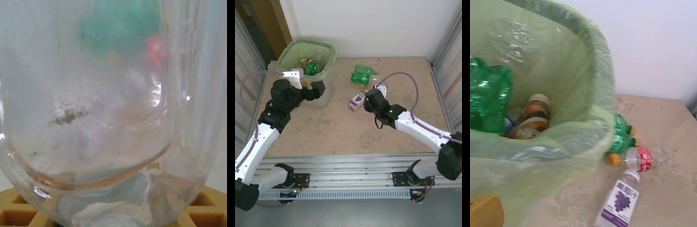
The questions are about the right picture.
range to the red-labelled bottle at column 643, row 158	0.517 meters
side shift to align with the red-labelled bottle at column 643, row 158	right: 0.075 meters
